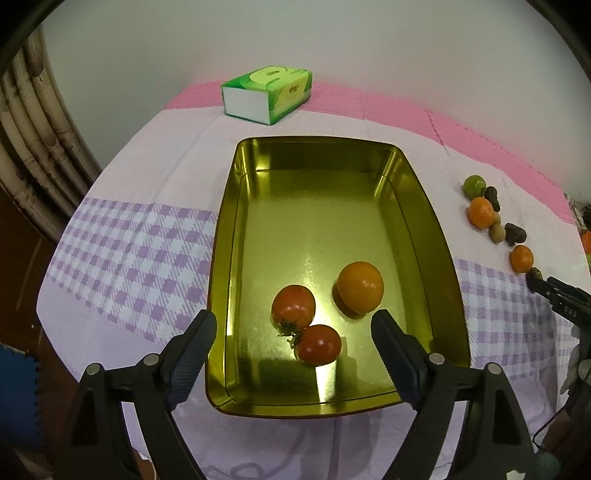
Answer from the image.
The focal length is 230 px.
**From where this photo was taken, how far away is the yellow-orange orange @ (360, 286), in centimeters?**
16 centimeters.

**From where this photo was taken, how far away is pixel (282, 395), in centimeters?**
14 centimeters.

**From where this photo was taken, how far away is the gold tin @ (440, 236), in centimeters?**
16 centimeters.

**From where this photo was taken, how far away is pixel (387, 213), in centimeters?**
23 centimeters.

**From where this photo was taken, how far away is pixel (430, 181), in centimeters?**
26 centimeters.

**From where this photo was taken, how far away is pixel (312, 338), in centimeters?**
14 centimeters.

